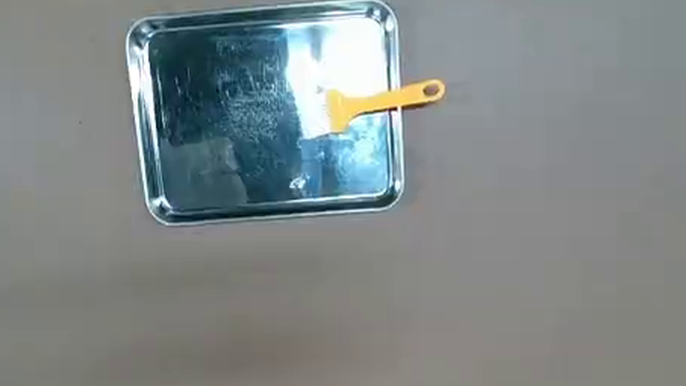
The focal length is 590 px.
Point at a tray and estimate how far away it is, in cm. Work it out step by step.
Pixel: (226, 82)
Edges: (259, 8), (275, 216)
Span in pixels = sqrt((275 - 259)^2 + (216 - 8)^2) = 209 px
Physical span: about 20.7 cm
Depth = focal length * physical span / span in pixels = 590 * 20.7 / 209 = 58.4 cm
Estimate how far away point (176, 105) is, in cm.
59.8
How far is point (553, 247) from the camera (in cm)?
62.2
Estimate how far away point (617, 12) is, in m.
0.575
